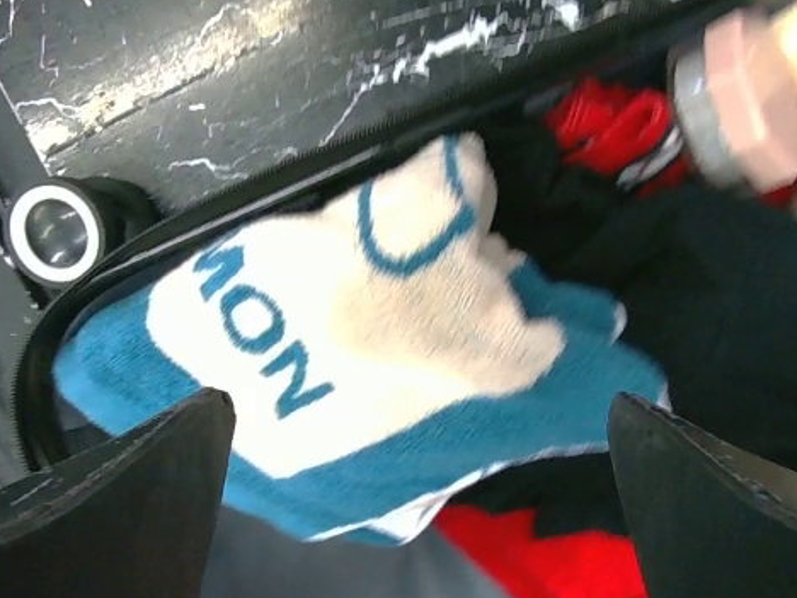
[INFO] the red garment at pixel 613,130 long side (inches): 2
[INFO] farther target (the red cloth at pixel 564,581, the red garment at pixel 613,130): red cloth
